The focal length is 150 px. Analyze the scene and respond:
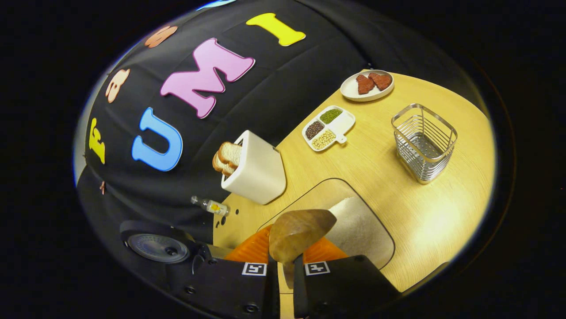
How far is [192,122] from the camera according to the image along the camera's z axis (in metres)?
0.50

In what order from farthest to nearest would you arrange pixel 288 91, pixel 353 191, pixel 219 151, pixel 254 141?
1. pixel 288 91
2. pixel 254 141
3. pixel 219 151
4. pixel 353 191

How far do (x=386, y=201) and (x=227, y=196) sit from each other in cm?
72.6

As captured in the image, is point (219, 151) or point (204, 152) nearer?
point (219, 151)

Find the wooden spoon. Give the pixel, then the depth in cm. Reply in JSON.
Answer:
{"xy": [296, 232], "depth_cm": 8.0}

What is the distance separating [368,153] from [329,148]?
118mm

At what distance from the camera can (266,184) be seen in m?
0.37

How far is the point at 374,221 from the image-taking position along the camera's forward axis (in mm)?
184

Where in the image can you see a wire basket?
(423, 141)

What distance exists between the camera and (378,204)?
0.663 feet

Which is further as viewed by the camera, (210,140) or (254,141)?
(210,140)

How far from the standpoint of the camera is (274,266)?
6.7cm

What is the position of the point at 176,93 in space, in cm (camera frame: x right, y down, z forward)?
(-45.4, -33.4, 39.8)

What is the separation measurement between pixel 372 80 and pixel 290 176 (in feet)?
1.52

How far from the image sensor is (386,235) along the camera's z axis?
154 millimetres

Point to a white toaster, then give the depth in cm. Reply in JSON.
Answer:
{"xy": [257, 170], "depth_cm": 34.8}

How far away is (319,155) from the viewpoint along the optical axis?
15.22 inches

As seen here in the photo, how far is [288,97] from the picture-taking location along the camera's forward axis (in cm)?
57.0

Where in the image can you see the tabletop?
(433, 216)

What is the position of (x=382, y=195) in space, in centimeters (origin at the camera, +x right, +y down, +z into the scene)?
(17.9, 6.6, 20.5)

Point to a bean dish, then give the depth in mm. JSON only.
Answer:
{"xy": [329, 126], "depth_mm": 391}

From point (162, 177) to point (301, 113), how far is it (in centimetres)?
83.1
